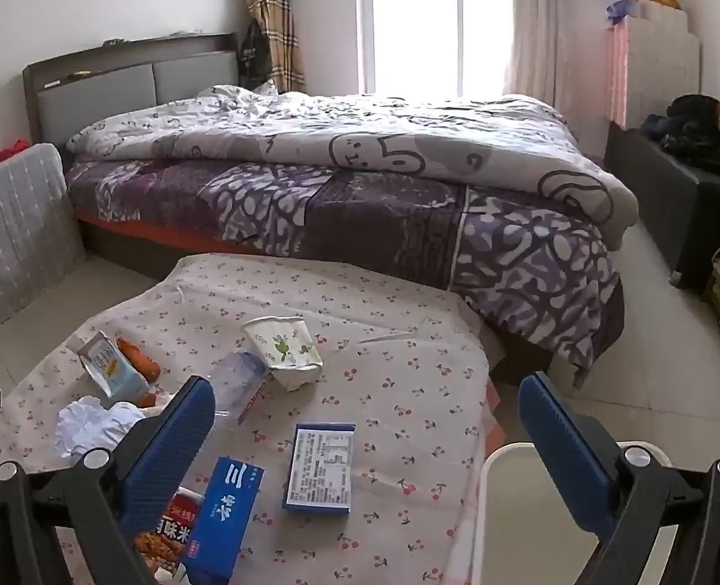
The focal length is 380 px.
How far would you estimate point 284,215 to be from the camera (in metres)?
0.684

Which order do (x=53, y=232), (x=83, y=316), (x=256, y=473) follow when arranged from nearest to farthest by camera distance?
1. (x=256, y=473)
2. (x=83, y=316)
3. (x=53, y=232)

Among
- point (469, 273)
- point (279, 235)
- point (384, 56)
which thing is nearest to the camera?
point (469, 273)

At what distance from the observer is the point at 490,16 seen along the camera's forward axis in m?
1.888

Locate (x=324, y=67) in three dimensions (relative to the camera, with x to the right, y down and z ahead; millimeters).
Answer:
(-279, -1723, 2513)

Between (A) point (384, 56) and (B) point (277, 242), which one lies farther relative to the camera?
(A) point (384, 56)

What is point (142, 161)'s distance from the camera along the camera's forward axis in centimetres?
107.3

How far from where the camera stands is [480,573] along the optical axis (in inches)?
9.04

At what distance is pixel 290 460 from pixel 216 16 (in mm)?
2728

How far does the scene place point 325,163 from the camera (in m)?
0.776

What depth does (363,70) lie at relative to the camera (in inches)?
95.81

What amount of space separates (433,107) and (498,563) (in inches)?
60.68

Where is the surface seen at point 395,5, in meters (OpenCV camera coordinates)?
(0.251, -2.053, 2.106)

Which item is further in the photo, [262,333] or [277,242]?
[277,242]

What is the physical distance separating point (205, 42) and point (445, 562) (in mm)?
2676

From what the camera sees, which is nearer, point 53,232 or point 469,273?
point 469,273

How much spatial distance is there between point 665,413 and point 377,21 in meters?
2.835

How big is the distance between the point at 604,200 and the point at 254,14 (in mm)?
2605

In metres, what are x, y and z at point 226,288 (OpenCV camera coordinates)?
(-0.213, -0.006, 0.575)

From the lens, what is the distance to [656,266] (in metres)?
1.072

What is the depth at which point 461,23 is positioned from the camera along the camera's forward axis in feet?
6.558

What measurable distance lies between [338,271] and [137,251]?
0.846 m

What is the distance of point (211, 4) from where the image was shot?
6.006ft
